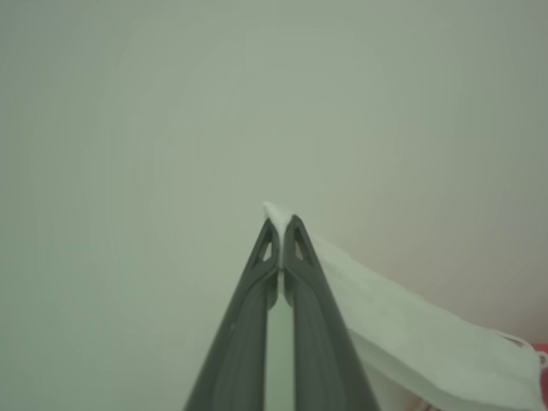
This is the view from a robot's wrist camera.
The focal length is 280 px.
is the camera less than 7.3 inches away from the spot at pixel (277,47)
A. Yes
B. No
B
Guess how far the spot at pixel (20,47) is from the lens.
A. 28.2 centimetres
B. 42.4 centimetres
A
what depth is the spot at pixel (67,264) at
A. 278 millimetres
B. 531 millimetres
A
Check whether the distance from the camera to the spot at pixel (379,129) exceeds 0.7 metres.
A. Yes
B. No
B
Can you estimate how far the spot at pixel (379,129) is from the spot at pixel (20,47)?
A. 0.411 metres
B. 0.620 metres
A
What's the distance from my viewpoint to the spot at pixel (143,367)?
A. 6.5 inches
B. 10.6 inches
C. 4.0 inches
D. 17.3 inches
B
